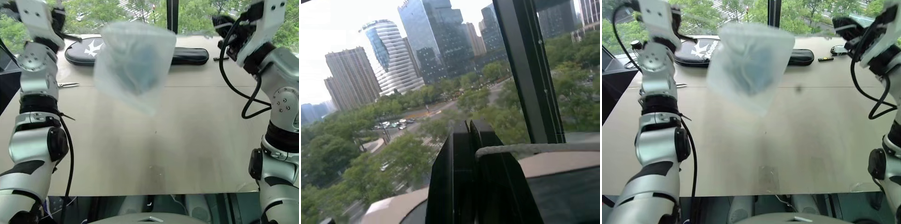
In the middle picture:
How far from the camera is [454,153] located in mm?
69

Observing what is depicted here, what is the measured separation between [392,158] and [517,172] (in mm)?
1006

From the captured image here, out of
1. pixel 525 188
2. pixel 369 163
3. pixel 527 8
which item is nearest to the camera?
pixel 525 188

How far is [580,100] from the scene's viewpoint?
0.983 m

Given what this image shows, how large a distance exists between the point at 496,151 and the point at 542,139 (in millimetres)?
871

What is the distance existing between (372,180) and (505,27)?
1003mm

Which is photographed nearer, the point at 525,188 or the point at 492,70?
the point at 525,188

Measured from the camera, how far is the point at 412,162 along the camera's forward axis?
1.003 meters

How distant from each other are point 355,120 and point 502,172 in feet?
3.295

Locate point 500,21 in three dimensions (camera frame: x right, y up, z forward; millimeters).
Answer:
(218, 393, 769)

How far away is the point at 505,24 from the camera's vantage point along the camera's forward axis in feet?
2.467

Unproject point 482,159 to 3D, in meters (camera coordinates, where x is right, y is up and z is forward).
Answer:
(0.012, -0.017, 0.065)

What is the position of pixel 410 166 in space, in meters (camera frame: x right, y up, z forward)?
(-0.219, -0.301, 1.002)

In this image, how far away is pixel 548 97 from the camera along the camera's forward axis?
72.9 centimetres

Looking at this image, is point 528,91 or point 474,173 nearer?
point 474,173

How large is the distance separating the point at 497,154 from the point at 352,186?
1.100 m

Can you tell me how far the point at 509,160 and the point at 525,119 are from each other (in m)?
0.895

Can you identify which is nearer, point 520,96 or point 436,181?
point 436,181

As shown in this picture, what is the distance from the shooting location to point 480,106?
3.211 feet

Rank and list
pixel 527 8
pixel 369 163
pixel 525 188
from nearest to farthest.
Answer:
1. pixel 525 188
2. pixel 527 8
3. pixel 369 163

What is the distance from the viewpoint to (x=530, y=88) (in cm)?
77.8

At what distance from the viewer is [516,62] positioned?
78.7 cm

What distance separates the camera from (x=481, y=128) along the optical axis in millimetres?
82
